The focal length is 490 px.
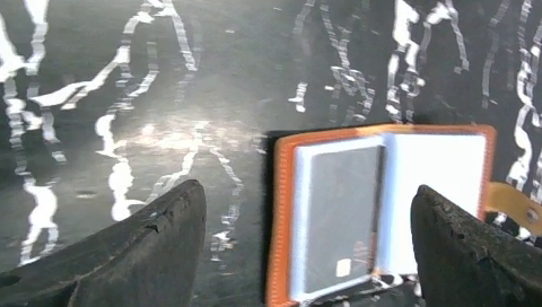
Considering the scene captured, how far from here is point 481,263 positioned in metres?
0.09

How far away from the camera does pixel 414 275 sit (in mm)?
354

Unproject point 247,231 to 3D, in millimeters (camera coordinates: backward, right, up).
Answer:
(-275, -12, -43)

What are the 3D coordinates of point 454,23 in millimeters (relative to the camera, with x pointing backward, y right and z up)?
(-310, 121, 86)

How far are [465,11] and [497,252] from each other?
26.6cm

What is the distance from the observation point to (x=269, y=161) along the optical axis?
0.27m

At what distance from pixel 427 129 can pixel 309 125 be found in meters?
0.08

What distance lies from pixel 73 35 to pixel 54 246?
0.307 ft

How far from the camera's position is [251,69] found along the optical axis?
0.25 m

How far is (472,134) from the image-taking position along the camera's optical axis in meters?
0.30

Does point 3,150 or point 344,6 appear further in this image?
point 344,6

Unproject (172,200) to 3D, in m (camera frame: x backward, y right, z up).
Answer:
(-0.130, -0.025, -0.012)

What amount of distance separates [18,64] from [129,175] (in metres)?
0.07

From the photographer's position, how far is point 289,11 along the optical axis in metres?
0.25

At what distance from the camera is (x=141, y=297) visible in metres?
0.10

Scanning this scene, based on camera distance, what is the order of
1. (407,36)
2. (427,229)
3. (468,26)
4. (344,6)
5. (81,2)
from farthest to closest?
(468,26) > (407,36) > (344,6) > (81,2) > (427,229)

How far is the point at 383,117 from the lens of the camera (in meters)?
0.30

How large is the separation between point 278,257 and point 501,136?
0.21 metres

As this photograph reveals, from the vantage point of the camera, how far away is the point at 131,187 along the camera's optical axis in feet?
0.78

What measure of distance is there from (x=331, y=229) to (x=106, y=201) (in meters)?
0.12

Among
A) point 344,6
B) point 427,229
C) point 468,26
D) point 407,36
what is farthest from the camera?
point 468,26

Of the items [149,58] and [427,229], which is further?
[149,58]

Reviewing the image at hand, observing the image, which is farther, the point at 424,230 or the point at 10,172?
the point at 10,172
